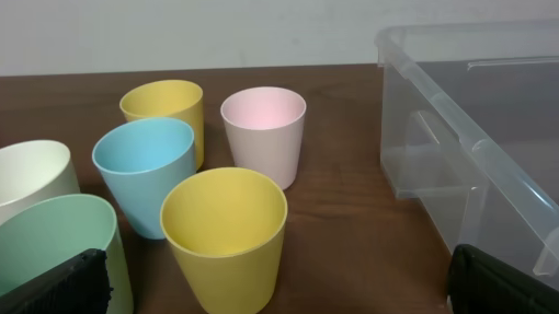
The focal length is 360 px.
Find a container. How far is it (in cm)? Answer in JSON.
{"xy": [501, 126], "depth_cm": 38.9}
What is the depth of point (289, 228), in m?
0.309
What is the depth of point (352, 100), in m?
0.494
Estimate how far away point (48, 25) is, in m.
0.554
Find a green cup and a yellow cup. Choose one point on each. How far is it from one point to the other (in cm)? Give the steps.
Green cup: pixel (67, 225), depth ≈ 23.3 cm
Yellow cup: pixel (226, 206), depth ≈ 25.2 cm
Gap in the image plane ≈ 10.3 cm
Depth gap = 25.2 - 23.3 = 1.9 cm
Straight-line distance = √(gap in the image plane² + depth gap²) = √(10.3² + 1.9²) = 10.5 cm
